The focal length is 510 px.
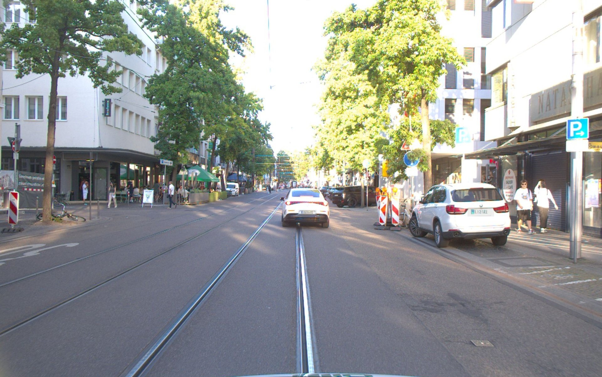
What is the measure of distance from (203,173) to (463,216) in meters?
39.6

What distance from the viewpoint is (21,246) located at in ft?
43.0

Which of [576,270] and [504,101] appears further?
[504,101]

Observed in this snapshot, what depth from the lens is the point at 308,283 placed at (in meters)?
8.22

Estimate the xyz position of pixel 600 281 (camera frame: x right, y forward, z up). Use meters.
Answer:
(5.08, 8.73, -1.58)

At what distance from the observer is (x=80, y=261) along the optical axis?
1035 cm

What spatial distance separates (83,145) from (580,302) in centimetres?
3437

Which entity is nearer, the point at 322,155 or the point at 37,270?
the point at 37,270

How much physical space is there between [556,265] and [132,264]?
8620 mm

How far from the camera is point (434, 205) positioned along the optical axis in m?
15.0

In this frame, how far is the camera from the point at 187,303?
21.7 ft

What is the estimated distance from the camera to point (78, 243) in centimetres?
1334

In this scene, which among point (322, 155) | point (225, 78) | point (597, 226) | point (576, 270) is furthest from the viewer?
point (322, 155)

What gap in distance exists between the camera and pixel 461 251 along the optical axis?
13.2m

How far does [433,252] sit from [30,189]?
827 inches

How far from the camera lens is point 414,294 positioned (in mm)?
7436

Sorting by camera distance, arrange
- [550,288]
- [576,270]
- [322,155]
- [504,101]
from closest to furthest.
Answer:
[550,288]
[576,270]
[504,101]
[322,155]

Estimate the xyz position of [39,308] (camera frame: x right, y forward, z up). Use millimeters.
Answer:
(-3315, 6284, -1459)

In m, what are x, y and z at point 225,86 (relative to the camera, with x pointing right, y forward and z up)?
(-5.94, 37.41, 6.97)

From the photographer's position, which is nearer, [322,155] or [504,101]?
[504,101]

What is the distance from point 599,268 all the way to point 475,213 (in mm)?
3854

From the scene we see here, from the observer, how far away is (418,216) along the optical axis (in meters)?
17.0

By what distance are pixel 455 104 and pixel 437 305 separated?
31.1 meters
